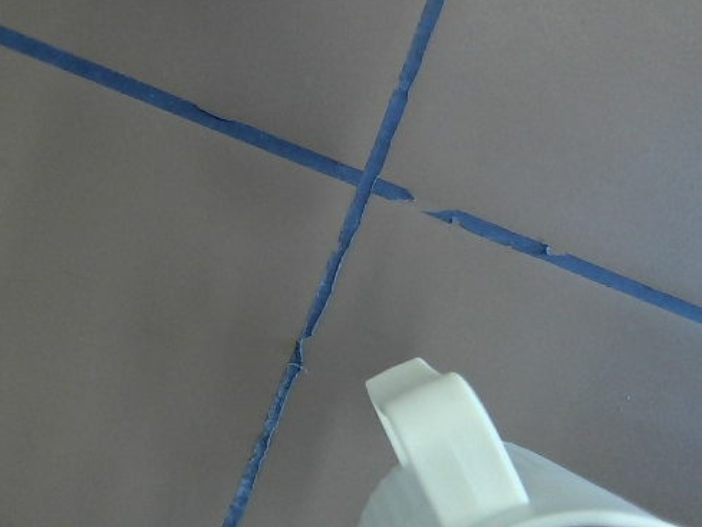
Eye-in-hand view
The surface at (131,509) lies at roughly 410 mm from the camera.
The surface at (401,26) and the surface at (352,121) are 61 mm apart.
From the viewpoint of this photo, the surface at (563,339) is 442 mm away.
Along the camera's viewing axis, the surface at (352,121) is 401 mm out.
